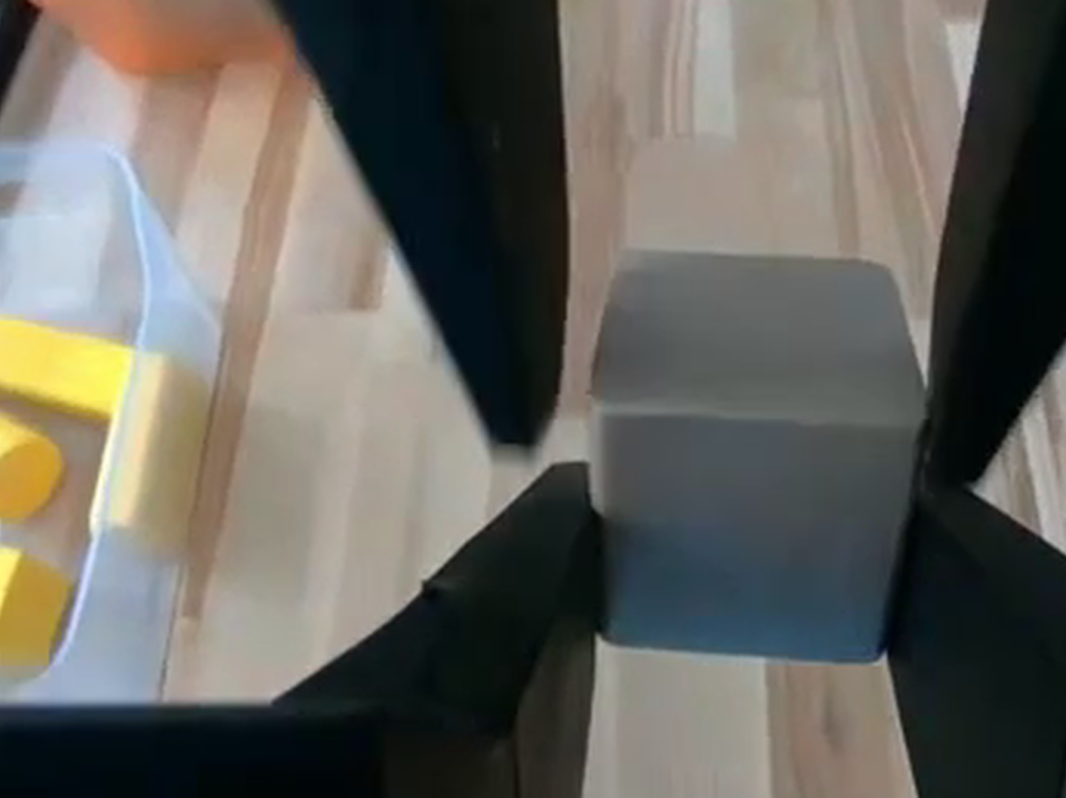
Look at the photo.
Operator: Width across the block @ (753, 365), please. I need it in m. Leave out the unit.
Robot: 0.028
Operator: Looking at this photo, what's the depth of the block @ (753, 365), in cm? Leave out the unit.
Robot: 8.9
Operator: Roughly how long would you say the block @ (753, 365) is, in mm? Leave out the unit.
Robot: 39
